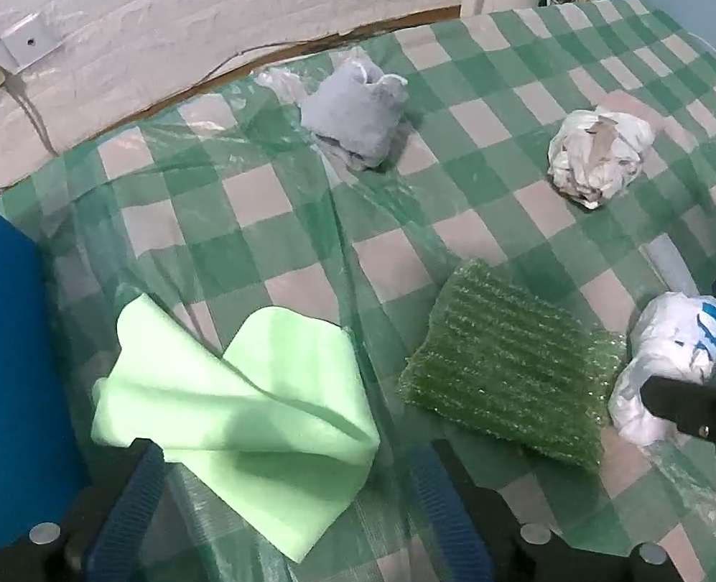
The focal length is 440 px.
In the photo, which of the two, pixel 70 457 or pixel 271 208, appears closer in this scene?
pixel 70 457

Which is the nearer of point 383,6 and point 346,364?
point 346,364

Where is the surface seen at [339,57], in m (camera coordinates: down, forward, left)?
(-0.153, 0.260, 0.007)

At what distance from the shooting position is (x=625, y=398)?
0.16 meters

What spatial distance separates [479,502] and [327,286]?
0.14 meters

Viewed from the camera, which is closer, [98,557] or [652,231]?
[98,557]

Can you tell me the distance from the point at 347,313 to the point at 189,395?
82mm

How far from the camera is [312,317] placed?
0.20m

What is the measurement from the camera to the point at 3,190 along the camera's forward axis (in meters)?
0.68

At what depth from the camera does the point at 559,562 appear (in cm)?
6.4

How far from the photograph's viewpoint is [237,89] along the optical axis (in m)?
0.25

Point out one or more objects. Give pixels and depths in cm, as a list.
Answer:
- light green cloth (241, 398): 17.1 cm

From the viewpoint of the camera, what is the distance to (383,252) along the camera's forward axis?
8.83 inches

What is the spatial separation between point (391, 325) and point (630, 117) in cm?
20.9

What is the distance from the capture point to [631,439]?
6.27 inches

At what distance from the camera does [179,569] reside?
145 millimetres

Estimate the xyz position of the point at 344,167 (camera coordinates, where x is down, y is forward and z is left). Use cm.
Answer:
(-6.9, 24.2, 0.6)

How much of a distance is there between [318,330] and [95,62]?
28.30 inches
